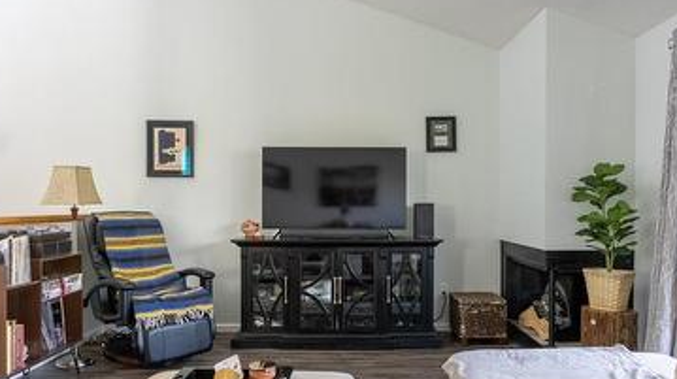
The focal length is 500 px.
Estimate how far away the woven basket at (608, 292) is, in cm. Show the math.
Opposite edges: (583, 275), (634, 275)
Actual span ≈ 31.4 cm
Span in pixels = 634 − 583 = 51 px
Depth = focal length × actual span / span in pixels = 500 × 31.4 / 51 = 307.8 cm
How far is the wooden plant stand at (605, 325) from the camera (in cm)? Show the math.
Opposite edges: (580, 327), (637, 327)
Actual span ≈ 34.4 cm
Span in pixels = 637 − 580 = 57 px
Depth = focal length × actual span / span in pixels = 500 × 34.4 / 57 = 301.8 cm
